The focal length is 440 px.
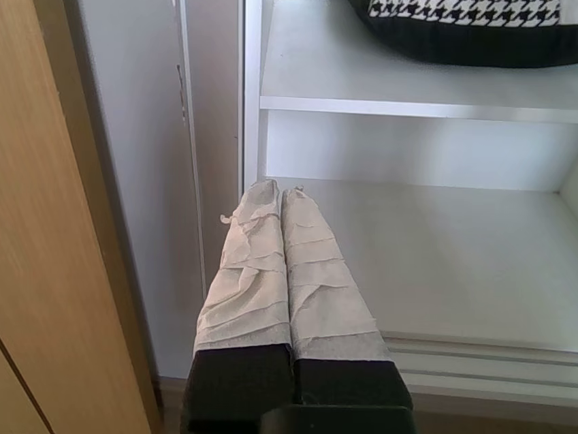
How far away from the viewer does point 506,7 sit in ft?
1.883

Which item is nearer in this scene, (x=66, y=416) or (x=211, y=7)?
(x=211, y=7)

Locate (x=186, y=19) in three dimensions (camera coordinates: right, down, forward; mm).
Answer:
(-93, -177, 394)

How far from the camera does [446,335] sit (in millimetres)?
847

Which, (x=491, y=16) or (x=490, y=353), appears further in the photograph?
(x=490, y=353)

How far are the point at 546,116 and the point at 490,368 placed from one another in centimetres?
45.1

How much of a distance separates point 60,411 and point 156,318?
0.216 meters

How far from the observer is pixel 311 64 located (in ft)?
2.061

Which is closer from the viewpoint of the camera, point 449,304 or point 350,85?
point 350,85

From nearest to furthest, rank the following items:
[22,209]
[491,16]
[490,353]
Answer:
1. [22,209]
2. [491,16]
3. [490,353]

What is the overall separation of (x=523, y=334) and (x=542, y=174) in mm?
449

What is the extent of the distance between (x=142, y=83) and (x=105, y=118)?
59 mm

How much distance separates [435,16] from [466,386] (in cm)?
58.3

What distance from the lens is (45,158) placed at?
0.367m

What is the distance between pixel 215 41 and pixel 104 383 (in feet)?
1.508

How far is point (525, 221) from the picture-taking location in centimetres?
106.8

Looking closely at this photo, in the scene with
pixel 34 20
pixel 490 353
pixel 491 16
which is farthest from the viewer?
pixel 490 353

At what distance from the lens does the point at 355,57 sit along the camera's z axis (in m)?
0.652

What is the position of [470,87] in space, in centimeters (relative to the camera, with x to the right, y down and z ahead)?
(22.7, -16.4, 60.1)

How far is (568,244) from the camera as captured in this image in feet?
3.384

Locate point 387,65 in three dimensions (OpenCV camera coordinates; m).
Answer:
(0.131, -0.208, 0.637)

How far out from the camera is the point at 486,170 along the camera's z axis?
1128 mm

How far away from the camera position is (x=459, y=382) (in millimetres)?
793
